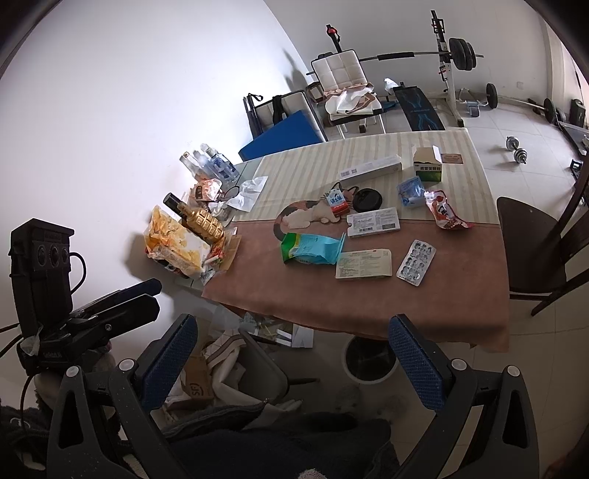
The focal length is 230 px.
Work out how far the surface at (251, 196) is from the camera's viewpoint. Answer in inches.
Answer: 35.5 in
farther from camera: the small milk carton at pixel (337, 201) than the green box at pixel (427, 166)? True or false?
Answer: True
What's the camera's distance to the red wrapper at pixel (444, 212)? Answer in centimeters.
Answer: 49.7 cm
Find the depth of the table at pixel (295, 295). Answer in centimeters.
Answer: 60.5 cm
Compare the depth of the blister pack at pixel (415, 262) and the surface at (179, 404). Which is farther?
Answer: The surface at (179, 404)
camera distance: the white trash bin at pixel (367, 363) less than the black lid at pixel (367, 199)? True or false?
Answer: False
